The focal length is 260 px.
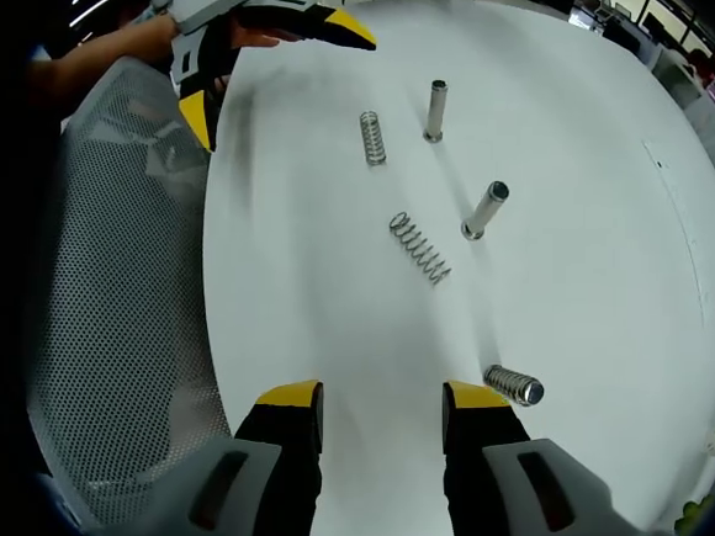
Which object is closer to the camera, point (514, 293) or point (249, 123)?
point (514, 293)

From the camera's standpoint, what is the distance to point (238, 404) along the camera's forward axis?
0.162 metres

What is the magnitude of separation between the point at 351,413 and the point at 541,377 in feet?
0.440

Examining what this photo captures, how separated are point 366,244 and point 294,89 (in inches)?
8.31

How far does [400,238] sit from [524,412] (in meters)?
0.154

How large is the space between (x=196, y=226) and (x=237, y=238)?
0.081 metres

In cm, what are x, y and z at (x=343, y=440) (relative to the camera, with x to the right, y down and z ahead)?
(-1.1, 11.6, 14.7)

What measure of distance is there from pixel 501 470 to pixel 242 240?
21.2 cm

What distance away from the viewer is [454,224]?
0.568 feet

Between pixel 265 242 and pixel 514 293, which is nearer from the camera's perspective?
pixel 514 293

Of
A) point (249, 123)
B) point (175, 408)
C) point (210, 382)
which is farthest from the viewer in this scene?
point (249, 123)

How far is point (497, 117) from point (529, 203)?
0.321 ft

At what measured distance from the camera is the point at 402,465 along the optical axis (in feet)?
0.448

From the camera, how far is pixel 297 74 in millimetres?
247

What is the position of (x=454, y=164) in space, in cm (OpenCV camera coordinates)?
(7.6, -8.3, 18.6)

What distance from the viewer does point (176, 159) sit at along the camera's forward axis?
0.218m

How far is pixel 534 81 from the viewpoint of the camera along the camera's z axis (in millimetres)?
204

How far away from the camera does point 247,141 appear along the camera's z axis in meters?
0.225

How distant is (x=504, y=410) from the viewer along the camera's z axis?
0.232 ft

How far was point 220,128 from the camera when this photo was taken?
24.1 cm

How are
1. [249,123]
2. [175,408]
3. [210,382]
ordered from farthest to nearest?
[249,123] → [210,382] → [175,408]

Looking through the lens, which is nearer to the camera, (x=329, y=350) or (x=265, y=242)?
(x=329, y=350)

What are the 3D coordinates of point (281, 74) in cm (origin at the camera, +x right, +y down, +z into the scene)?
(-10.0, -24.4, 25.3)
